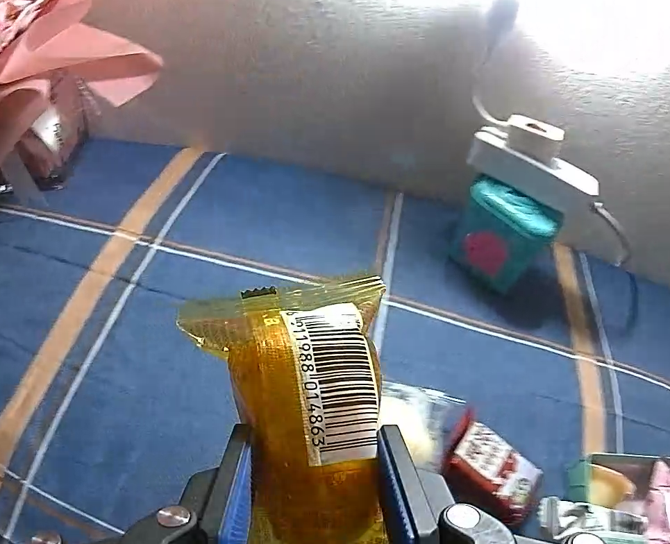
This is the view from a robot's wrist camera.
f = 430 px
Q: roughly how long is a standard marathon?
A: about 42 km
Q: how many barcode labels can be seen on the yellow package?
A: just one
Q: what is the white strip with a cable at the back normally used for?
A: plugging in electrical devices
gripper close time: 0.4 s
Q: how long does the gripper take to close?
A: 0.4 s
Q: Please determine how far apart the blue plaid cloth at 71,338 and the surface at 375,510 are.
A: 0.27 m
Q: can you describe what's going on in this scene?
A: a gripper is holding a yellow, see-through package with a barcode on it above a blue cloth with orange and white stripes. a few other packets, including a red one, lie at the lower right, and there's a teal container near a white power strip by the wall. some pink wrapping shows in the top left corner.
